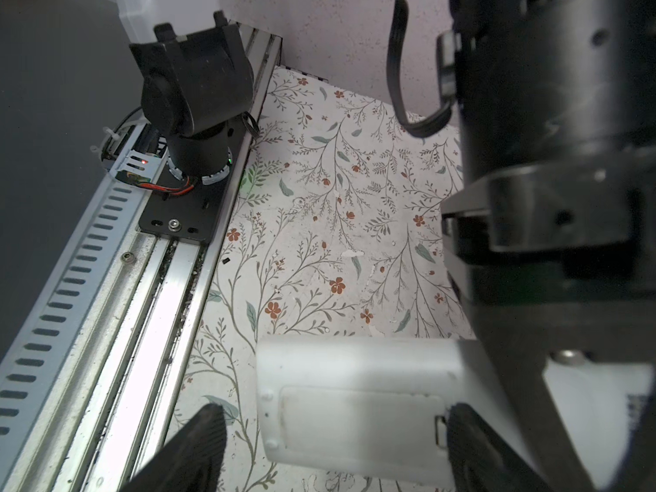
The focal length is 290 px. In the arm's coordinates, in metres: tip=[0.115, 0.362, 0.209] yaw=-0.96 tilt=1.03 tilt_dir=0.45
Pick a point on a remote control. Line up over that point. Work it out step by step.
Remote control: at (355, 406)
Where the gripper would land: (325, 422)
Gap right in the image ≈ 0.009 m
Gap up in the image ≈ 0.005 m
Image right, in the arm's axes = (cos(yaw), sin(yaw)) = (cos(-0.96), sin(-0.96)) = (0.574, -0.819)
Image up, in the arm's axes = (-sin(yaw), cos(yaw)) = (0.819, 0.574)
Move = gap right · image right + gap up · image up = 0.009 · (0.574, -0.819) + 0.005 · (0.819, 0.574) = (0.009, -0.005) m
Target = tip + move = (0.115, 0.362) + (0.009, -0.005) = (0.124, 0.357) m
Length of the move = √(0.009² + (-0.005)²) = 0.010 m
Lined up before moving (within 0.02 m)? 0.010 < 0.02, so yes
